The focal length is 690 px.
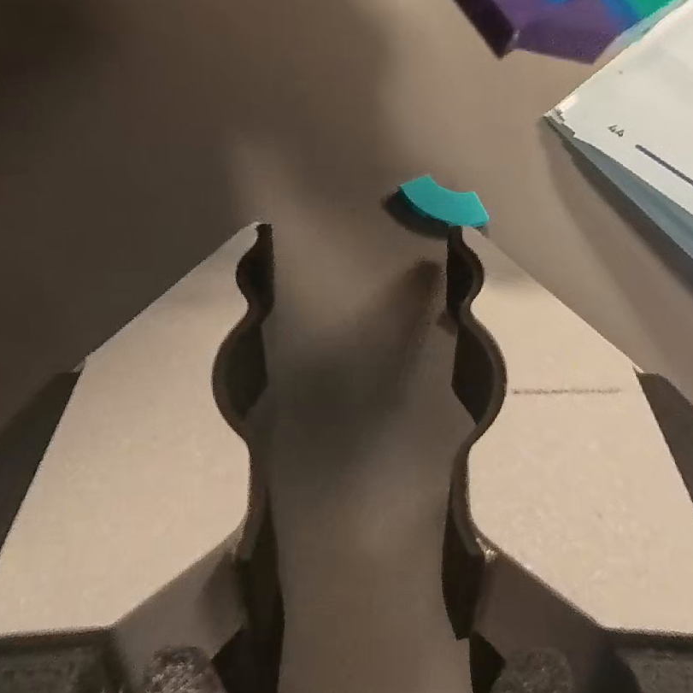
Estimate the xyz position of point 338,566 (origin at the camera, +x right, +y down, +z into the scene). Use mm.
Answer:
(-1, 43, 141)

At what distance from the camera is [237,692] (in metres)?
0.14

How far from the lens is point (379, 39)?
168 millimetres

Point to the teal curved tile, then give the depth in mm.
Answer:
(437,204), 156 mm

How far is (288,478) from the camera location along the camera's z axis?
144 millimetres

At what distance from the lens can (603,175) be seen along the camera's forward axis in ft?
0.54

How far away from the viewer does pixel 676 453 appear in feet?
0.27

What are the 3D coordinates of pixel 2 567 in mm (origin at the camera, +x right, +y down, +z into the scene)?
(-34, 22, 72)

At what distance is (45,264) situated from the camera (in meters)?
0.15

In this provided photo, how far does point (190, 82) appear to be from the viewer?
0.536ft

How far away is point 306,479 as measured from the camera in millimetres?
144
